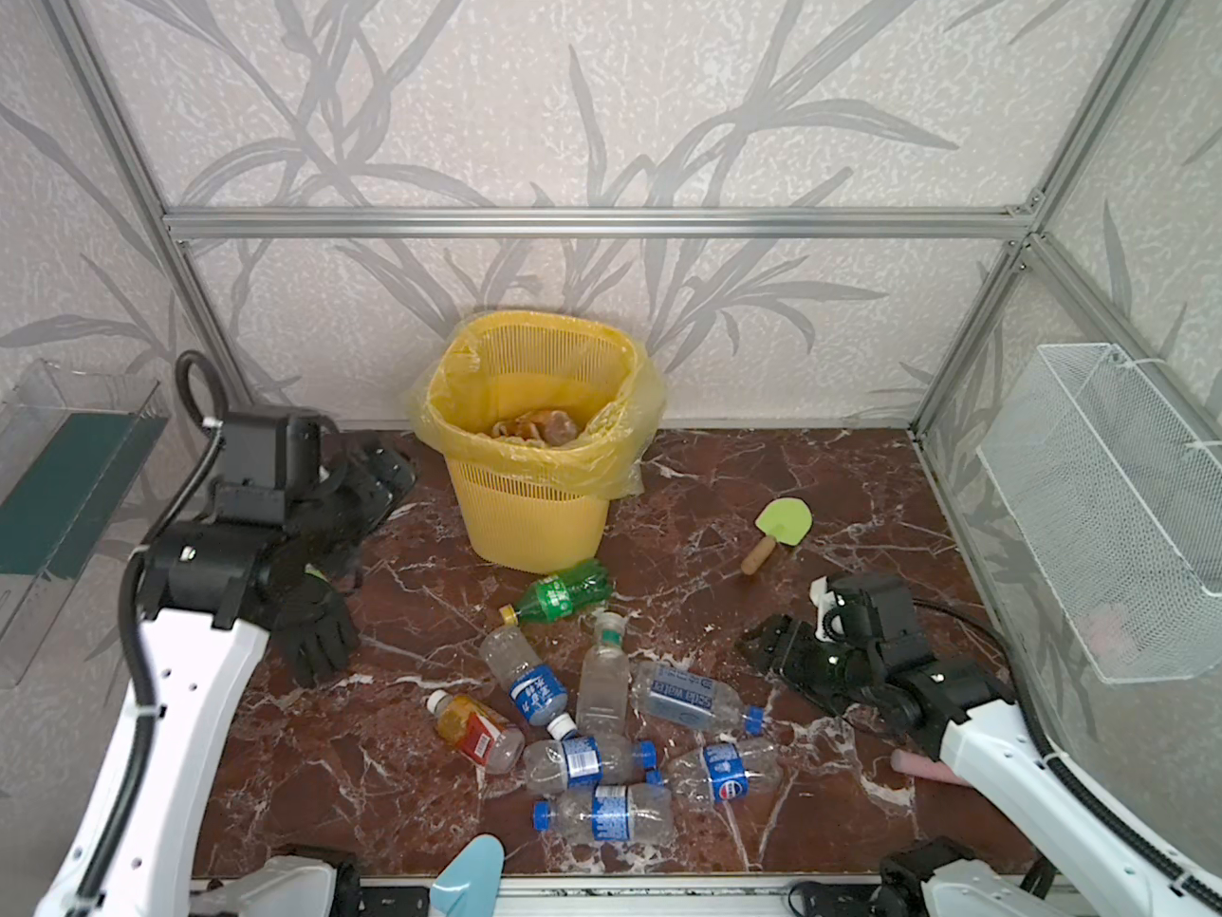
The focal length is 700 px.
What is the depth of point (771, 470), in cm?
118.7
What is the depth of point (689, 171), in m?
0.94
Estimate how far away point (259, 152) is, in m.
0.91
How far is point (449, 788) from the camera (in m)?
0.85
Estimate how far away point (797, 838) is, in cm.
81.0
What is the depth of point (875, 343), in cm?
116.4
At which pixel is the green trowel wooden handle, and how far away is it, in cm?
(788, 520), 110.7 cm
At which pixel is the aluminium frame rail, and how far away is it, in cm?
(182, 224), 96.1 cm
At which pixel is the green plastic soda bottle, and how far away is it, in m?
(588, 584), 0.976 m
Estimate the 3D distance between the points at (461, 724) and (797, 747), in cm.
42.2
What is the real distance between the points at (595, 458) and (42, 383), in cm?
62.4
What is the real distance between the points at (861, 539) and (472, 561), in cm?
60.5
